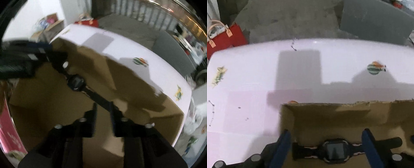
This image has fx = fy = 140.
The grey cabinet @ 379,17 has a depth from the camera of 32 in.
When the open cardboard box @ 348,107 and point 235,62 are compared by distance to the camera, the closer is the open cardboard box @ 348,107.
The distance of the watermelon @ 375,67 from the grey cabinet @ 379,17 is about 30 in.
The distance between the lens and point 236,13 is 55 in.
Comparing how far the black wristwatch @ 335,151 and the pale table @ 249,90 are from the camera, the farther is the pale table.
